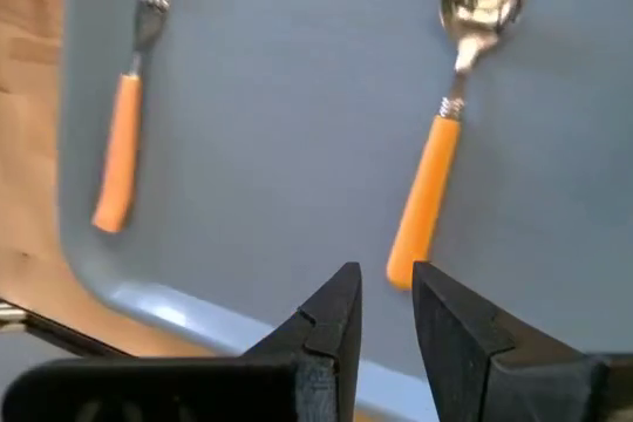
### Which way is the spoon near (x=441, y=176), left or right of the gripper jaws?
From what I can see, right.

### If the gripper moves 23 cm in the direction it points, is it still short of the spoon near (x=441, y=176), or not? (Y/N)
N.

